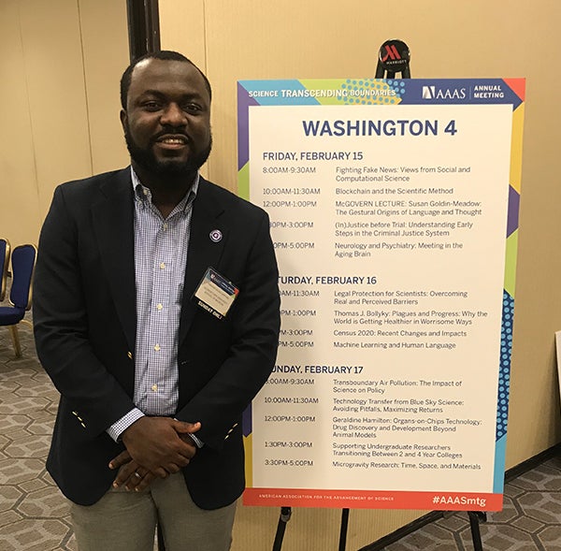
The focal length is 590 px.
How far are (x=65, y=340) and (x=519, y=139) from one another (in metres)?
1.27

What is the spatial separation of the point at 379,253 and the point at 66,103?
519cm

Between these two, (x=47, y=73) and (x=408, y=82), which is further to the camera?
(x=47, y=73)

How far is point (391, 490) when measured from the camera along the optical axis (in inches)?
68.7

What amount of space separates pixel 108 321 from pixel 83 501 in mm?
440

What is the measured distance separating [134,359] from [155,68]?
0.67 m

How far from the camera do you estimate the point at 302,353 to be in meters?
1.71

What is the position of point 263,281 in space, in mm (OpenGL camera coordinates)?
(-42, -14, -1455)

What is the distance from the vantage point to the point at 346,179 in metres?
1.63

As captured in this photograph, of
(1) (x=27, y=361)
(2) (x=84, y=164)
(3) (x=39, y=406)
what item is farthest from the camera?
(2) (x=84, y=164)

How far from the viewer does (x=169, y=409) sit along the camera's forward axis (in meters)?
1.43

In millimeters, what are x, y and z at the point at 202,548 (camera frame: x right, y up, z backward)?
(-202, -705, -1533)

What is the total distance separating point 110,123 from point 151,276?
4.41m

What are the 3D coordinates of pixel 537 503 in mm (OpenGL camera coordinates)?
(1224, -1088, -2830)

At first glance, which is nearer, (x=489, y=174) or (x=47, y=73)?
(x=489, y=174)

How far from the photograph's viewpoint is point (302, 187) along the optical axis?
5.41 ft

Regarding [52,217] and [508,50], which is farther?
[508,50]

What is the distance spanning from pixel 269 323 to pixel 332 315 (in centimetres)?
30

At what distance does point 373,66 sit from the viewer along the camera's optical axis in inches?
81.0

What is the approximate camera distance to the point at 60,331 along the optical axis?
4.39 feet

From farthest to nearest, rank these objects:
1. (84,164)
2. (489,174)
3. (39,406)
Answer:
(84,164), (39,406), (489,174)

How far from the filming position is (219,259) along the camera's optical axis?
4.66 feet

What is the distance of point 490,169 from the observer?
5.32 ft
